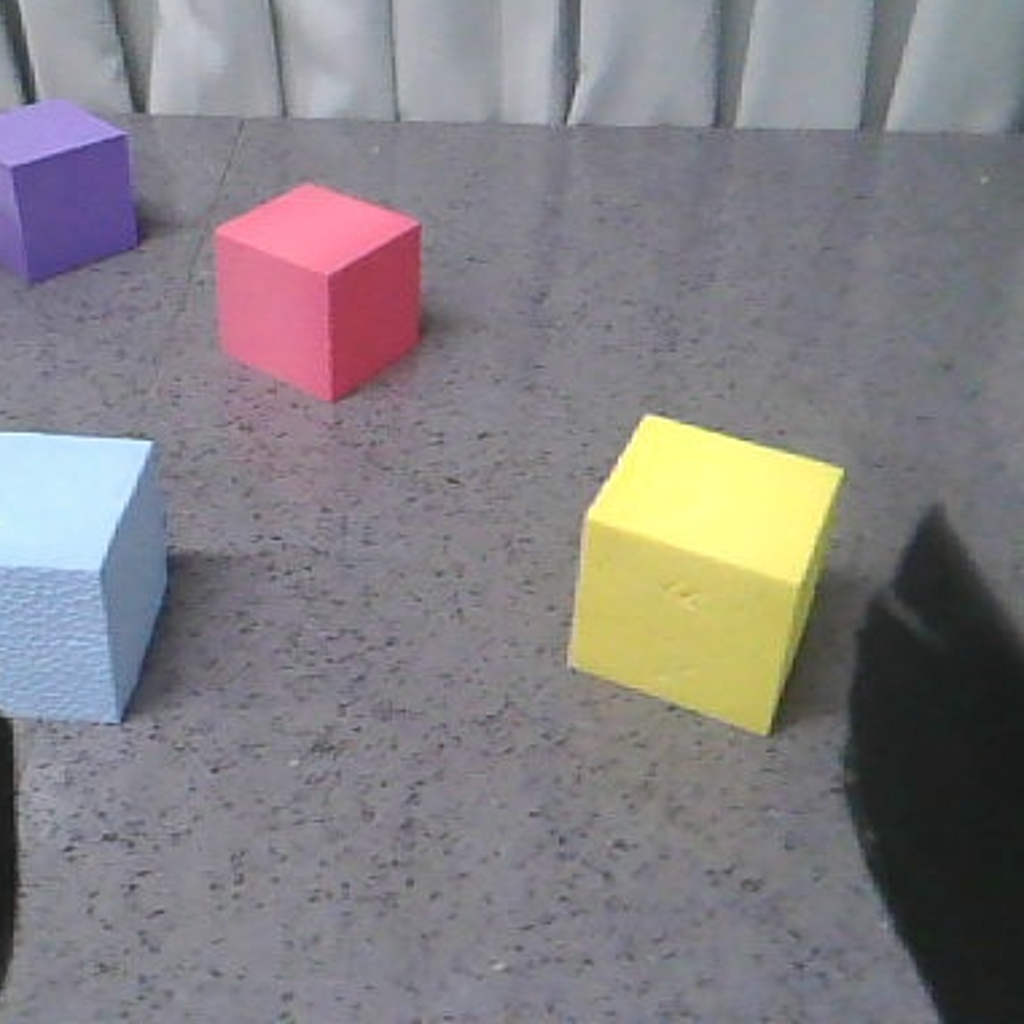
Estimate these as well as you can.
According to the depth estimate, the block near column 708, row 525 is 377 mm from the camera.
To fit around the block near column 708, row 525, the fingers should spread 64 mm.
